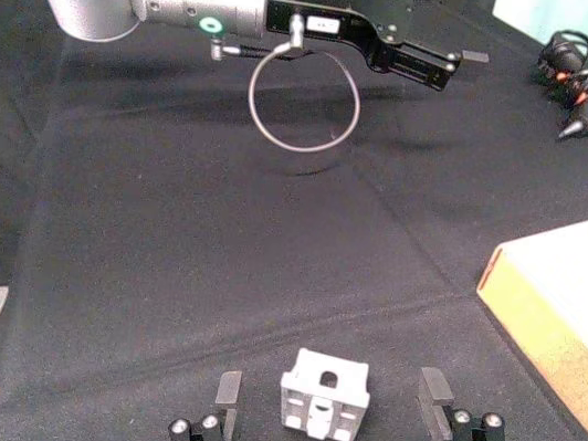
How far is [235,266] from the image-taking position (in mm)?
267

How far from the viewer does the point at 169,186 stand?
0.320 meters

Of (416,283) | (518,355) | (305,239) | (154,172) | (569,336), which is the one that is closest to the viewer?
(569,336)

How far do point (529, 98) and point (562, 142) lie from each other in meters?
0.082

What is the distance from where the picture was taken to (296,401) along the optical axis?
0.176 meters

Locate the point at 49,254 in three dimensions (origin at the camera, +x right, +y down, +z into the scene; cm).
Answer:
(-15.1, 2.1, 26.8)

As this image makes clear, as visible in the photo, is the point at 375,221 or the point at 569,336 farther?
the point at 375,221

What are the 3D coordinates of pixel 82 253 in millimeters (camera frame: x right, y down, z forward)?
(-131, 21, 270)

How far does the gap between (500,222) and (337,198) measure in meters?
0.118

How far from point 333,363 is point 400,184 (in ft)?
0.554

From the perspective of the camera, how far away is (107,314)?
0.238 m

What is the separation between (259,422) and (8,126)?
0.856m

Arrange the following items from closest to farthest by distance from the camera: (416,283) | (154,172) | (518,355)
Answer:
(518,355) < (416,283) < (154,172)

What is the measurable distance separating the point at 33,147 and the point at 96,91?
1.802 ft

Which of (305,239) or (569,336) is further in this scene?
(305,239)

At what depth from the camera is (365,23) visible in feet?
0.930

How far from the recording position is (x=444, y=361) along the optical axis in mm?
225

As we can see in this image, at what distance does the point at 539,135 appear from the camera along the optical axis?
1.324ft

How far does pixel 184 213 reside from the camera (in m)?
0.299

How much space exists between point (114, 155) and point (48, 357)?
6.90 inches

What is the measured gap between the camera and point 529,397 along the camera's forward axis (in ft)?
0.698

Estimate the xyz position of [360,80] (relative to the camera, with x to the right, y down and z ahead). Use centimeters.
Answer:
(7.0, -14.8, 46.3)

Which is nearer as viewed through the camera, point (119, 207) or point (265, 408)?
point (265, 408)
